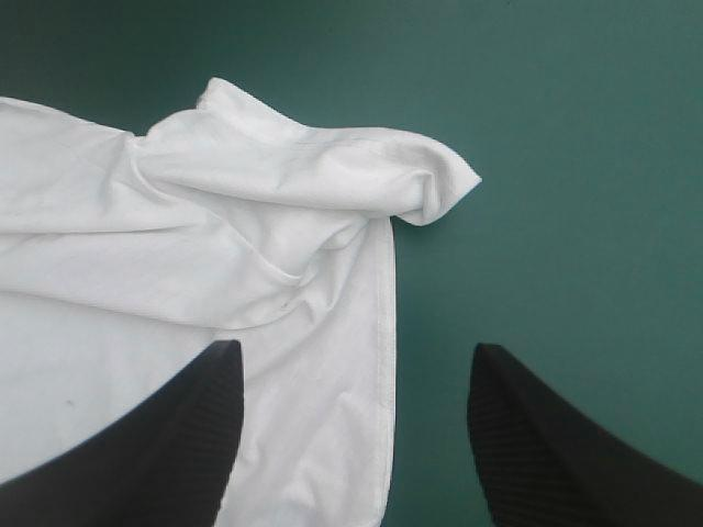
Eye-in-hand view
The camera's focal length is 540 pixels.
<question>how much further forward from the gripper tips to the white T-shirt located at (235, 222)
[meters] Format: JSON</question>
<answer>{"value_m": 0.195}</answer>
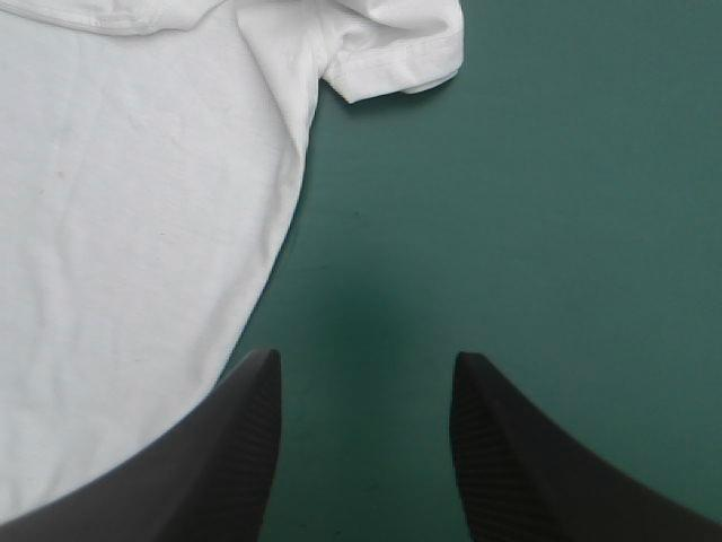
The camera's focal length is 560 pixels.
<question>how much further forward from the gripper tips to the sleeve located at (385, 45)
[meters] Format: JSON</question>
<answer>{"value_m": 0.225}</answer>
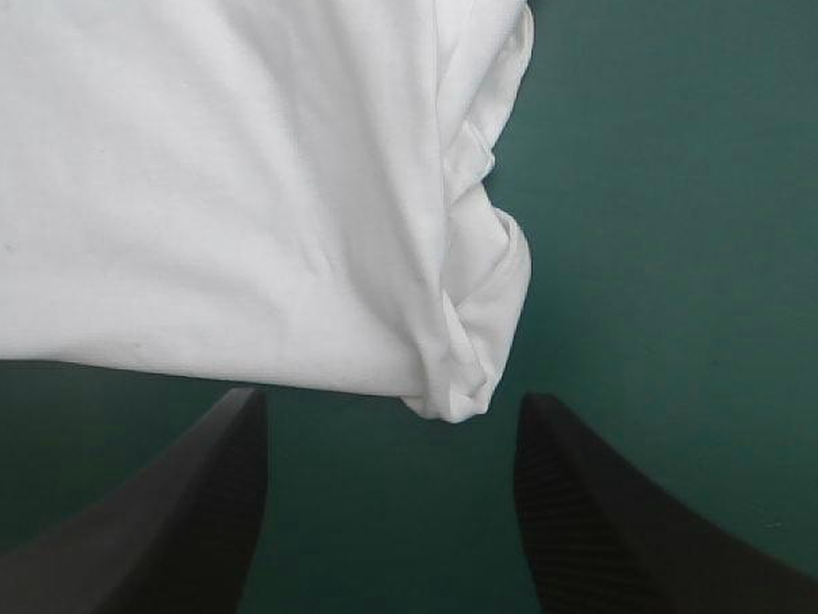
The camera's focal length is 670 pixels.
<question>how much further forward from the gripper tips to the white T-shirt located at (218, 169)
[meters] Format: JSON</question>
<answer>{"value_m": 0.177}</answer>
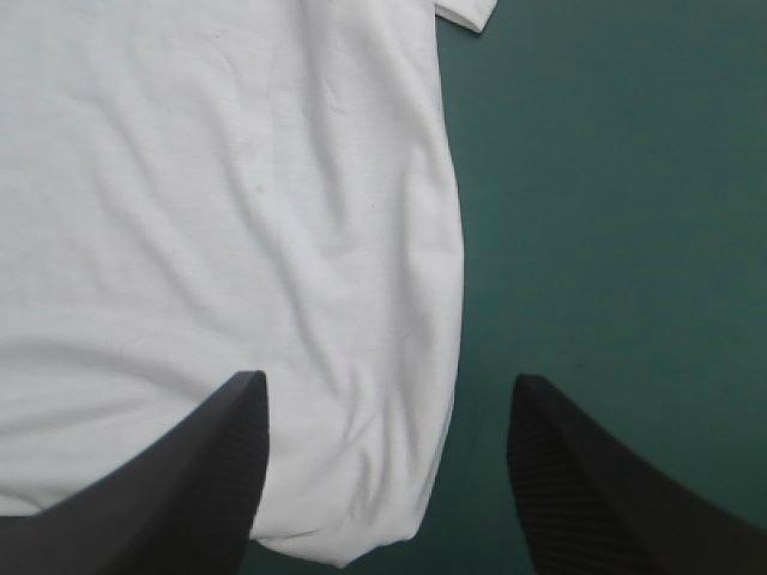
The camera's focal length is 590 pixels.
<question>how much further forward from the gripper tips to the T-shirt located at (230, 194)
[meters] Format: JSON</question>
<answer>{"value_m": 0.211}</answer>
